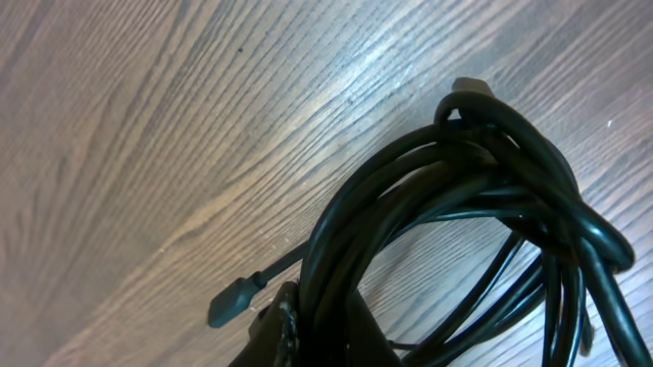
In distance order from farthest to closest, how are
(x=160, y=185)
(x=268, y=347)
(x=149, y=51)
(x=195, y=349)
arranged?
(x=195, y=349)
(x=160, y=185)
(x=149, y=51)
(x=268, y=347)

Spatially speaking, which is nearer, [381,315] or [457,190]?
[457,190]

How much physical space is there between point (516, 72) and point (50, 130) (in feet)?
1.24

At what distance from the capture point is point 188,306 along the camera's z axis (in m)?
0.30

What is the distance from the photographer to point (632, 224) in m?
0.21

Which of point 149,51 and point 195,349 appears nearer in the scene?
point 149,51

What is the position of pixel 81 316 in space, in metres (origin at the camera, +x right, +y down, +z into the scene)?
(-0.248, 0.133, 0.329)

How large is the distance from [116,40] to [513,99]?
30.0 cm

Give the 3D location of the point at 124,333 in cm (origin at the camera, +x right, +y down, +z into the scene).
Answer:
(-19.9, 14.7, 32.2)

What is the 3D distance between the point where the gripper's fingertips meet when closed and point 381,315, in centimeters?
18.5

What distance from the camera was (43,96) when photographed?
0.29 metres

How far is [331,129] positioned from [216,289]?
17.1 centimetres

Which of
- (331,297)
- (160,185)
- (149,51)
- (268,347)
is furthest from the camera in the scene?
(160,185)

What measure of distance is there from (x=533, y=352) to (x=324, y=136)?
22.1 cm

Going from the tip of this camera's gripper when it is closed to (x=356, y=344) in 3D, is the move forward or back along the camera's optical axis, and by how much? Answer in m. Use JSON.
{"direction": "back", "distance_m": 0.033}

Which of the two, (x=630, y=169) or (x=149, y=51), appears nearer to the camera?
(x=630, y=169)

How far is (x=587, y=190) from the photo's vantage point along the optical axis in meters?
0.21

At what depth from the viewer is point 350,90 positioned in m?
0.23

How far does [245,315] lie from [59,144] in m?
0.23

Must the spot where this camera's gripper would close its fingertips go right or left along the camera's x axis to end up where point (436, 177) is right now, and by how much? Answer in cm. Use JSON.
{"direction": "right", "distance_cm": 2.9}

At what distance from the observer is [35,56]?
0.28 metres

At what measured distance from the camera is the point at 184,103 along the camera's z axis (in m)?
0.26

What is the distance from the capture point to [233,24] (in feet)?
0.79

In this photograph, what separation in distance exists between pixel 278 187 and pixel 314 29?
11.7cm

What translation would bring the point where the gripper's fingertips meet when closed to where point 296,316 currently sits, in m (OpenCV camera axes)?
(-0.006, -0.003, -0.019)

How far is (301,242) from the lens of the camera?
0.26 meters

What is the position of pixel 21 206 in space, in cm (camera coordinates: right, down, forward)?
(-29.7, 2.2, 31.8)
